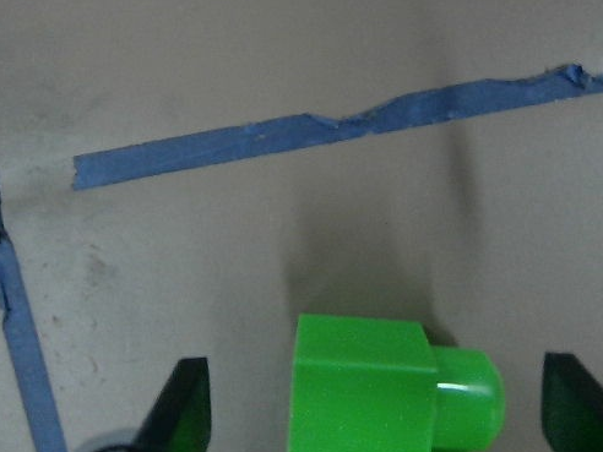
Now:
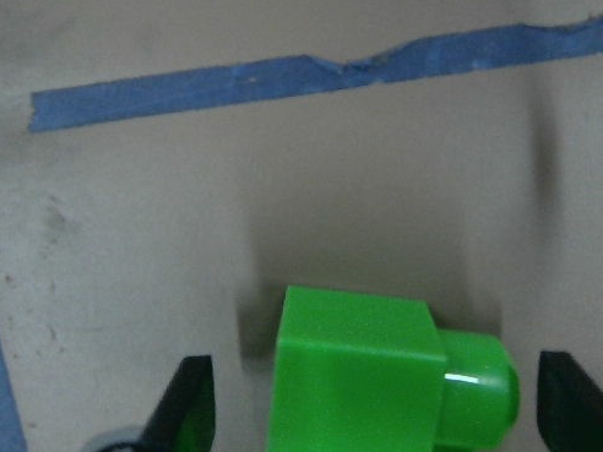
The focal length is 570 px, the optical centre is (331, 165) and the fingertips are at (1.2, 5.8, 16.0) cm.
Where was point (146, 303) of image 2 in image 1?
[176, 335]
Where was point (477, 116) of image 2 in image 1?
[455, 159]
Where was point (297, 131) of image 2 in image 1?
[302, 179]
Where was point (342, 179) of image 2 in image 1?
[342, 218]
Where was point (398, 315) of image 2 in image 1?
[396, 334]
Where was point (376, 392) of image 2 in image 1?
[379, 402]
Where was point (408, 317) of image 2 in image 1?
[404, 336]
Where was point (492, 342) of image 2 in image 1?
[479, 354]
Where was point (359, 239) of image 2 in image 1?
[358, 270]
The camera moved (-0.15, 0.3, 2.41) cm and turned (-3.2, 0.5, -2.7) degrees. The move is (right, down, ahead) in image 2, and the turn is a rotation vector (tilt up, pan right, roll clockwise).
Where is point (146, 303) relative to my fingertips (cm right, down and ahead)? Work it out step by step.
Match in image 1: (176, 335)
Lens distortion: small
With the camera's turn undone = (176, 335) rotated by (3.2, -0.5, 2.7) degrees = (166, 294)
Shift in x = 166 − 146 = 20 px
Pixels from centre = 166 − 331 = -165 px
Depth = (focal length × move right − pixels from centre × move ahead) / shift = (570 × (-0.15) − (-165) × 2.41) / 20 = (-85.5 − (-397.65)) / 20 = 312.15 / 20 = 15.6 cm
Right of the camera = (x − centre x) × depth / focal length = (146 − 331) × 15.6 / 570 = -5.1 cm
Down from the camera = (y − centre y) × depth / focal length = (303 − 165) × 15.6 / 570 = 3.8 cm
From the fingertips = (right, down, depth) − fingertips = (-5.1, 3.8, 15.6) − (1.2, 5.8, 16.0) = (-6.3, -2.0, -0.4) cm
Between the fingers? no
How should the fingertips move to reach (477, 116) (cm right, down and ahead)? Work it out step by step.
Match in image 1: (455, 159)
Lens distortion: small
With the camera's turn undone = (455, 159) rotated by (3.2, -0.5, 2.7) degrees = (451, 133)
Shift in x = 451 − 477 = -26 px
Pixels from centre = 451 − 331 = 120 px
Depth = (focal length × move right − pixels from centre × move ahead) / shift = (570 × (-0.15) − 120 × 2.41) / (-26) = (-85.5 − 289.2) / (-26) = -374.7 / (-26) = 14.4 cm
Right of the camera = (x − centre x) × depth / focal length = (477 − 331) × 14.4 / 570 = 3.7 cm
Down from the camera = (y − centre y) × depth / focal length = (116 − 165) × 14.4 / 570 = -1.2 cm
From the fingertips = (right, down, depth) − fingertips = (3.7, -1.2, 14.4) − (1.2, 5.8, 16.0) = (2.5, -7.0, -1.6) cm
Between the fingers? no
